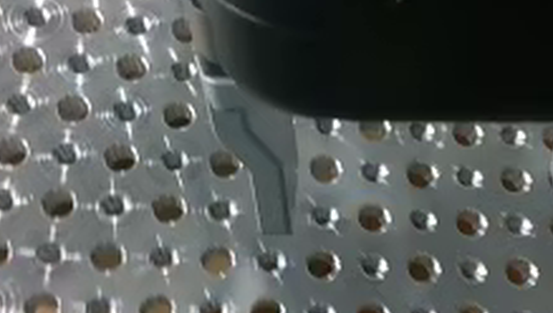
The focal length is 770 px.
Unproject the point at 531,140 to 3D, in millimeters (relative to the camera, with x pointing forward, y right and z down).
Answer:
(226, 77, -5)

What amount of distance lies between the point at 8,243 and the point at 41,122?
0.115ft

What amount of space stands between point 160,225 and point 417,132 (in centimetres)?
7.9

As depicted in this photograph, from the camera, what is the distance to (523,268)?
0.214 metres

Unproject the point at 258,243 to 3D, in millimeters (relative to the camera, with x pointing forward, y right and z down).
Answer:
(213, -5, 24)

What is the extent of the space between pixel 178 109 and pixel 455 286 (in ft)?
0.311

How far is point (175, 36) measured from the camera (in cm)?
23.9

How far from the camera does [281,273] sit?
210 mm

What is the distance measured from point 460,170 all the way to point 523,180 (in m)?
0.020

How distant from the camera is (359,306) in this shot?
20.8 centimetres

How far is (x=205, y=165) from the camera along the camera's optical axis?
221 millimetres

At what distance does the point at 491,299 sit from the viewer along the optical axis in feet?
0.686

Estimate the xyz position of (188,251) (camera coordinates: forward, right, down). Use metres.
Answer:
(0.212, -0.024, 0.026)

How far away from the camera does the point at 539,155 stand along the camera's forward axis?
225mm

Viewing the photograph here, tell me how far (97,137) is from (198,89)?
0.031 m

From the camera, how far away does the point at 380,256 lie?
0.698 feet

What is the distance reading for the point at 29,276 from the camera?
0.685 ft
